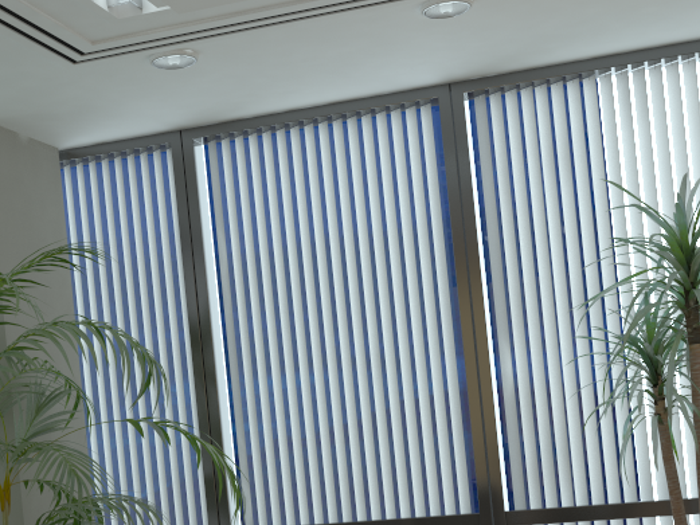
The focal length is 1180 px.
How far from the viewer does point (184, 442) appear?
667 centimetres

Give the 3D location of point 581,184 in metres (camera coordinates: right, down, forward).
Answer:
(1.19, -0.39, 6.29)

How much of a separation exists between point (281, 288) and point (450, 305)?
37.3 inches

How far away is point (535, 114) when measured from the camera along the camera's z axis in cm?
642

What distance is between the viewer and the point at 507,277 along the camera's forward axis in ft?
20.9

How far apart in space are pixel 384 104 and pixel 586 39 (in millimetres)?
1123

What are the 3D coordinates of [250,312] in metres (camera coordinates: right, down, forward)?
(-0.56, 0.28, 6.69)

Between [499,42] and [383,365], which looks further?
[383,365]

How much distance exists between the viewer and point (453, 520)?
20.3 ft

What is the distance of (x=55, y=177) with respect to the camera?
675 cm

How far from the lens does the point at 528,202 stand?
6.38 meters

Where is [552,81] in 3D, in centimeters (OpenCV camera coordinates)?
(104, -92, 634)

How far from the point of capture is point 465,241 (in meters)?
6.33

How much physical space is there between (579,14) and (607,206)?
1135 mm

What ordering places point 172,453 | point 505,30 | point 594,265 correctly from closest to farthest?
point 505,30
point 594,265
point 172,453

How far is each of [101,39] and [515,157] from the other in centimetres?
235

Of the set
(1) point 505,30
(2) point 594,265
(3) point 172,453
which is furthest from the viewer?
(3) point 172,453

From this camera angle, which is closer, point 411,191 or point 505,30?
point 505,30

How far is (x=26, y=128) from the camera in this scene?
20.7 ft

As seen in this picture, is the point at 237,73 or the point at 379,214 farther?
the point at 379,214

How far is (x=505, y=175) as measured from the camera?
251 inches

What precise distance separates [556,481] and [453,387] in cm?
73

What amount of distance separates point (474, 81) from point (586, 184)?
79 centimetres
